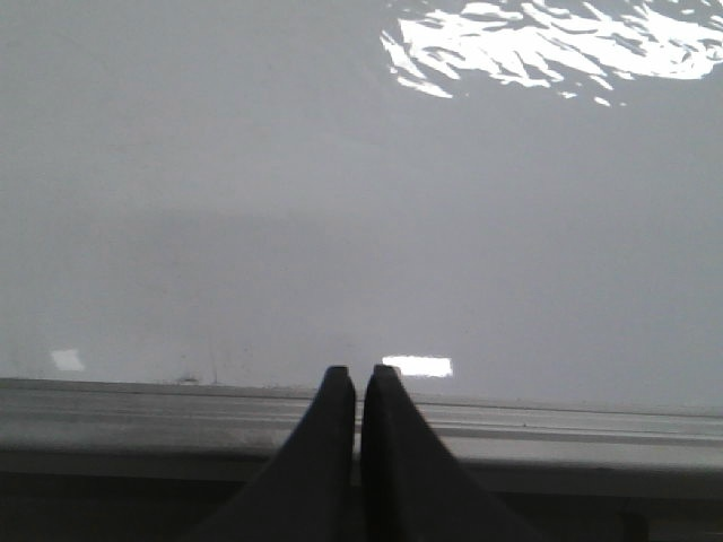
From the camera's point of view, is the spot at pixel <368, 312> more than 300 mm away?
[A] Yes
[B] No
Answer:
B
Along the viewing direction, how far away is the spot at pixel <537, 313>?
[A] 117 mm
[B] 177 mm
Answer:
B
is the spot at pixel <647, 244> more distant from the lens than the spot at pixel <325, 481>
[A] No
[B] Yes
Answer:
B
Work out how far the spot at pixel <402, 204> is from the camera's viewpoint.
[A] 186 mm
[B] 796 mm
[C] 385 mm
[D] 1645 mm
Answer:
A
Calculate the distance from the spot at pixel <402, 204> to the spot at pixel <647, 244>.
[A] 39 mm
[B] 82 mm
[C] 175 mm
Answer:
B
